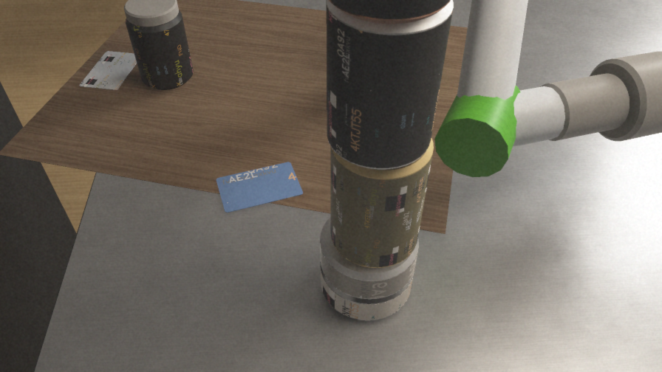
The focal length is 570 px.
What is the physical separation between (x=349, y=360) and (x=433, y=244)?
15.2cm

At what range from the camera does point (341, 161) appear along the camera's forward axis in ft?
1.294

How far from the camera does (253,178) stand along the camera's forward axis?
24.82 inches

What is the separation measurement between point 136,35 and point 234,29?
7.83 inches

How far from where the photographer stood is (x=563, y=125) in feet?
1.668

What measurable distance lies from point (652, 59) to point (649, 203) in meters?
0.165

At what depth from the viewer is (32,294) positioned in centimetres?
109.7

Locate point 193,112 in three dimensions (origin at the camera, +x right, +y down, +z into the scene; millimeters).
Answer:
(-174, -93, 714)

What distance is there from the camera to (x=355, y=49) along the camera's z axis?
1.048 feet

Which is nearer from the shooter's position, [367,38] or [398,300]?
[367,38]

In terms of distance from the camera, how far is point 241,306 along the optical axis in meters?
0.517

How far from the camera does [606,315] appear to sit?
0.511 m

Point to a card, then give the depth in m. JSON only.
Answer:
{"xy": [110, 71], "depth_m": 0.776}

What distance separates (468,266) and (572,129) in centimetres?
16.0

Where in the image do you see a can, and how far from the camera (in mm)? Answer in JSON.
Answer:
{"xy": [383, 86], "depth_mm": 331}

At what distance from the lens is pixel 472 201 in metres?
0.609

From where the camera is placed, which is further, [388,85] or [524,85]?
[524,85]

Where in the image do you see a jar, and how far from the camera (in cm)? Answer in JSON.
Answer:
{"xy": [159, 43], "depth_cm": 69.2}

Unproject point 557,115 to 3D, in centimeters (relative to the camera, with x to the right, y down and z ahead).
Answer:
(20.1, -6.3, 50.2)

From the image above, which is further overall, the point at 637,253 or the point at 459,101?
the point at 637,253
